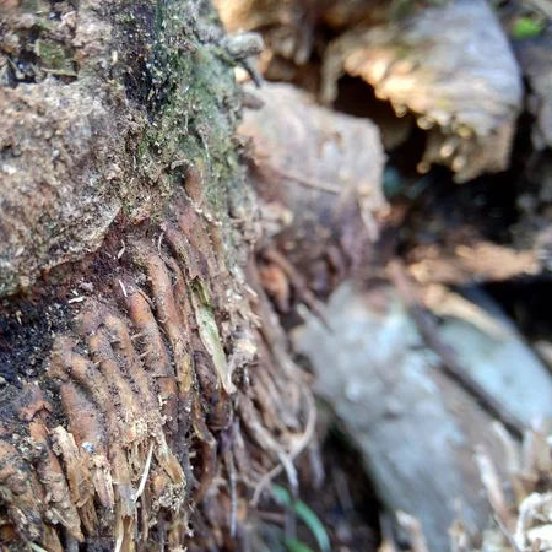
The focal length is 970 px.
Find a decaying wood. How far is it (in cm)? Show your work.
Position in the image: (313, 188)
Opposite edges: (293, 87), (333, 288)
Size in the image = √((333 - 293)² + (288 - 87)²) = 205 px
Actual size ≈ 12.2 cm
Depth = focal length × actual size / size in the image = 970 × 12.2 / 205 = 57.7 cm
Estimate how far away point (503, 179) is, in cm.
74.3
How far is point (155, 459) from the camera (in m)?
0.350
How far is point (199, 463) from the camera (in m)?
0.398
